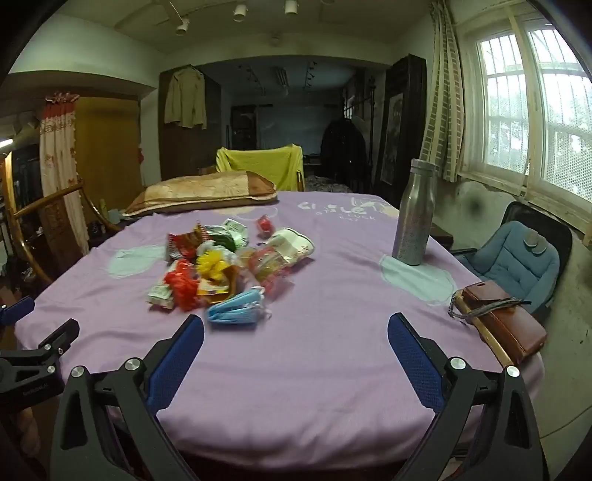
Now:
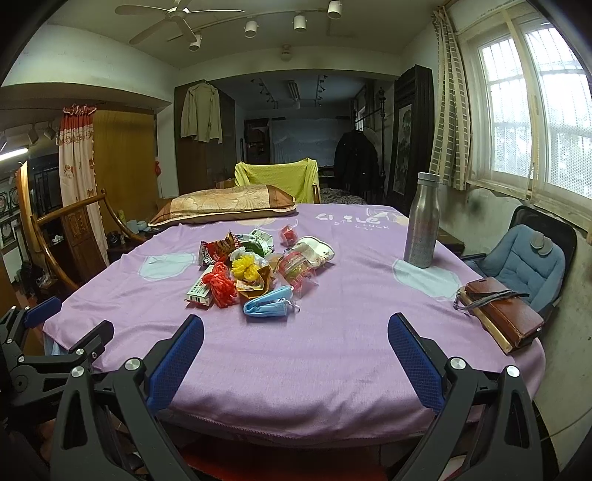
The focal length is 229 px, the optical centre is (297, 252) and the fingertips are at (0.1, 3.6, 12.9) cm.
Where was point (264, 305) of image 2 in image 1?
[228, 312]
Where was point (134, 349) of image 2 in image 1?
[90, 359]
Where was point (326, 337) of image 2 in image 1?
[301, 351]
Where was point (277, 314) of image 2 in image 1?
[244, 322]
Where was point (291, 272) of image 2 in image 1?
[261, 270]
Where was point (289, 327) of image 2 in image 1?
[258, 337]
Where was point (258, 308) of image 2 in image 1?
[222, 315]
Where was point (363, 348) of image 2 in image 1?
[343, 367]
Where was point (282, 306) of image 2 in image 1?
[249, 313]
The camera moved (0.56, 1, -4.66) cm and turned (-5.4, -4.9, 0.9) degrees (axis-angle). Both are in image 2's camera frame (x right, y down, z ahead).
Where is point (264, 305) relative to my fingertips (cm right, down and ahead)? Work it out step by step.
Match in image 1: (228, 312)
Lens distortion: too large to triangulate
Estimated depth ≈ 31.9 cm
Right of the camera ≈ -4.7 cm
Down from the camera ≈ 7.7 cm
Offset = (right, down, depth) − fingertips = (-4.7, 7.7, 31.9) − (0.1, 3.6, 12.9) = (-4.8, 4.1, 19.0) cm
Is that point where the fingertips would close? no
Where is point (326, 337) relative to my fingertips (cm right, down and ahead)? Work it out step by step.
Match in image 1: (301, 351)
Lens distortion: too large to triangulate
Estimated depth ≈ 29.0 cm
Right of the camera ≈ 4.0 cm
Down from the camera ≈ 11.5 cm
Offset = (right, down, depth) − fingertips = (4.0, 11.5, 29.0) − (0.1, 3.6, 12.9) = (3.9, 7.9, 16.1) cm
Is that point where the fingertips would close? no
